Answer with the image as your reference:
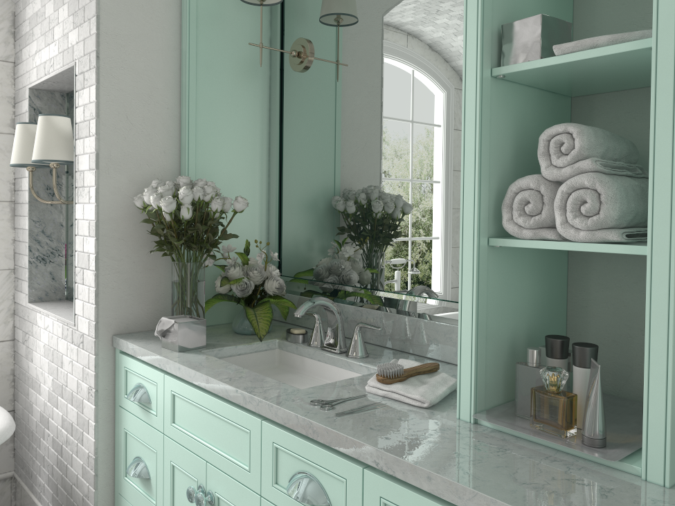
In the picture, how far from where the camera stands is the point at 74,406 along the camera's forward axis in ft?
8.67

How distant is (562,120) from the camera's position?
1717mm

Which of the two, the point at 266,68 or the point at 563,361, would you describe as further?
the point at 266,68

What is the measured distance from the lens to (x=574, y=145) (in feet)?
4.45

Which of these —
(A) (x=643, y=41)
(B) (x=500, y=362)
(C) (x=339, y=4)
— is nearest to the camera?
(A) (x=643, y=41)

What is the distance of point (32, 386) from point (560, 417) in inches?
403

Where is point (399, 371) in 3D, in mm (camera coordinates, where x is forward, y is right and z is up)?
(1760, 175, -335)

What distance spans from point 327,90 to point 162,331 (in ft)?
3.85

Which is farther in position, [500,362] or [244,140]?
[244,140]

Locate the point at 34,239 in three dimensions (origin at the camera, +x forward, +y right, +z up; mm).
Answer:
(3130, -1546, 68)

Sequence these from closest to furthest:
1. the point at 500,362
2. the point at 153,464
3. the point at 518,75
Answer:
the point at 518,75 → the point at 500,362 → the point at 153,464

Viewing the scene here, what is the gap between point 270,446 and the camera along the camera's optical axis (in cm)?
168

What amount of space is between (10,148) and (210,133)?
1.36 metres

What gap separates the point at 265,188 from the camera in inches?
112

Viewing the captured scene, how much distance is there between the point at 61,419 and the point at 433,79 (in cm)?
217

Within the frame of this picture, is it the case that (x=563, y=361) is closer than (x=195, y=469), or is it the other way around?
(x=563, y=361)

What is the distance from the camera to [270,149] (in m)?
2.85

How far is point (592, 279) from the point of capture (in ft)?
5.66

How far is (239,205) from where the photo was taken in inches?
92.9

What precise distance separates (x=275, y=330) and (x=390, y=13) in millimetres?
1362

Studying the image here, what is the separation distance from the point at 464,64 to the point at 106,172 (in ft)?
5.10

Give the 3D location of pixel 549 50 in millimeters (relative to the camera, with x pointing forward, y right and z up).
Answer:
(1402, 492, 471)

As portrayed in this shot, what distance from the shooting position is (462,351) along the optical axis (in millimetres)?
1529
